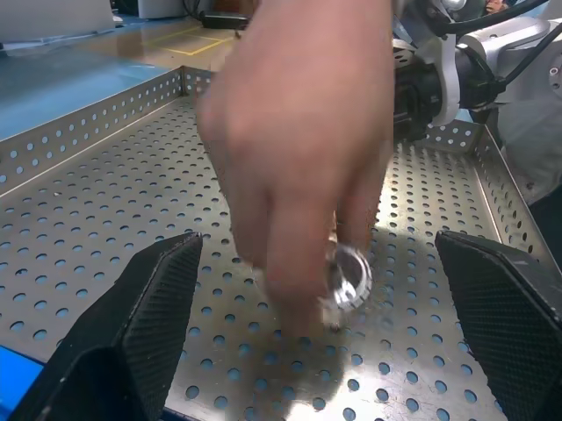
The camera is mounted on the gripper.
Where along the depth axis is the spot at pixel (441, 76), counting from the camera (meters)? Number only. 0.241
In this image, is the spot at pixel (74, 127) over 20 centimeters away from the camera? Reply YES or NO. YES
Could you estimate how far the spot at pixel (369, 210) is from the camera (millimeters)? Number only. 137
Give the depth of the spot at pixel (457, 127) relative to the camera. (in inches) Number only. 16.7
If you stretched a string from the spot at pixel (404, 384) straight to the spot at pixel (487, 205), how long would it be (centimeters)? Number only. 22.4
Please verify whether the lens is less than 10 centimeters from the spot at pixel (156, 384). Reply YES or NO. YES
